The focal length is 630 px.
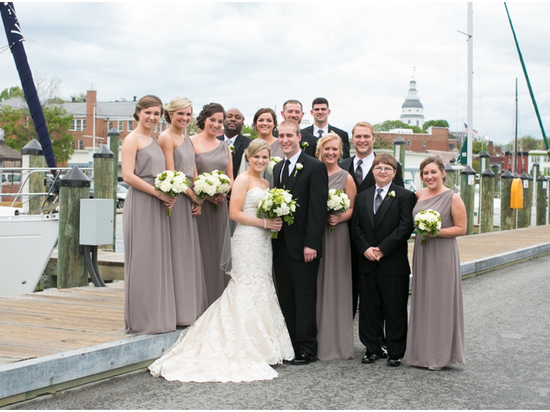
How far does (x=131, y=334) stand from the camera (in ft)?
19.8

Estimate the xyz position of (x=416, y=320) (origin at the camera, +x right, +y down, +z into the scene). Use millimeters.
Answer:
(1349, 1097, 6006)

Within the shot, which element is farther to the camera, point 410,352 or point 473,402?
point 410,352

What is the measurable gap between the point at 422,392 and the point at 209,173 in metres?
3.17

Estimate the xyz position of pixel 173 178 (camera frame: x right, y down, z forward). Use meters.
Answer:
(-0.98, -0.26, 6.06)

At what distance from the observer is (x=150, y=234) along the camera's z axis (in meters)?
6.12

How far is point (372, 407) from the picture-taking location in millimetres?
4821

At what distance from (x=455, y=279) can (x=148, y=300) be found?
9.69 ft

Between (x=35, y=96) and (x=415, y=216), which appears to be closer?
(x=415, y=216)

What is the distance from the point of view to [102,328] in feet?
20.8

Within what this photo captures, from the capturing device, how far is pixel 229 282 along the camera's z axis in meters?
6.29

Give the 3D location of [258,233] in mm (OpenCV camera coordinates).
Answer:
(-166, 271, 6235)

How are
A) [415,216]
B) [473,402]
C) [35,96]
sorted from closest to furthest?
1. [473,402]
2. [415,216]
3. [35,96]

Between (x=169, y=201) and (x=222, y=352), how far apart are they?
5.09ft

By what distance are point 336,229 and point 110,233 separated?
12.0 feet

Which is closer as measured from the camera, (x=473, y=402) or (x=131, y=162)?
(x=473, y=402)

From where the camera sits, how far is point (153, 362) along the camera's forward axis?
588 centimetres

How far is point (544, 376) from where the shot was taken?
19.1ft

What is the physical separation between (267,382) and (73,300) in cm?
359

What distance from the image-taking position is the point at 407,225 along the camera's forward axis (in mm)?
6096

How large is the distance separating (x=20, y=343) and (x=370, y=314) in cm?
327

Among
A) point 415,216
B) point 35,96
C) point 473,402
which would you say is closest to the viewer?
point 473,402

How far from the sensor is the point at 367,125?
22.1 feet
